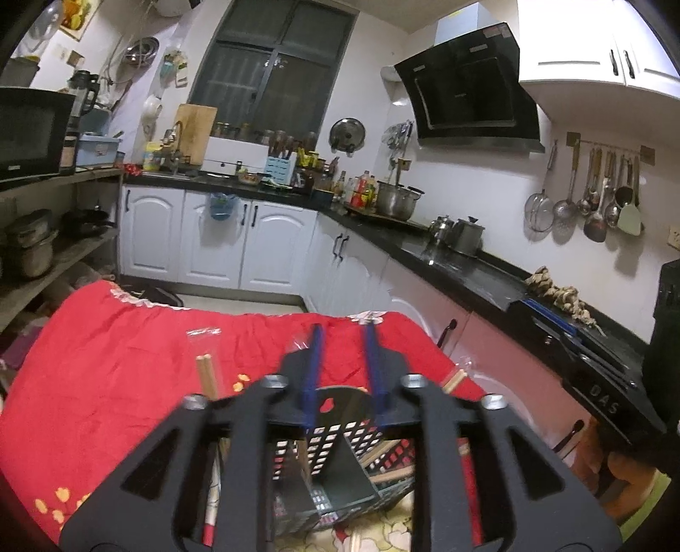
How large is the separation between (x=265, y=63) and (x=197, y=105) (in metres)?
0.704

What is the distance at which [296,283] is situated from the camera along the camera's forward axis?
172.1 cm

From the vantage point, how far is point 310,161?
6.180 ft

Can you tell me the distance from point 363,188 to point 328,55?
134.3 centimetres

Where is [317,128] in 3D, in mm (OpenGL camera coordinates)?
(-179, 1154, -1913)

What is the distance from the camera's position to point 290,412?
0.067 meters

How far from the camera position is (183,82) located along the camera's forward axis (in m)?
1.344

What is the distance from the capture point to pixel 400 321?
0.614m

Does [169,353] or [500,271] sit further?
[500,271]

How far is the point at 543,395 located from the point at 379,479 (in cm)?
37.4

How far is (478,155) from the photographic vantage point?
1150 millimetres

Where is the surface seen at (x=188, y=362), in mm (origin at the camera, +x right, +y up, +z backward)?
(-228, -139, -329)

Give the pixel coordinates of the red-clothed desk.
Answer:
(106, 361)

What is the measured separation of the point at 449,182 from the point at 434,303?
3.252 feet

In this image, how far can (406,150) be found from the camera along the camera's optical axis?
1.752 m

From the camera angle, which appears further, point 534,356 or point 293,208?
point 293,208

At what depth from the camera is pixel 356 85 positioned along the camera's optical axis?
5.997 feet

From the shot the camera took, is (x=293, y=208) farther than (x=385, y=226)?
Yes
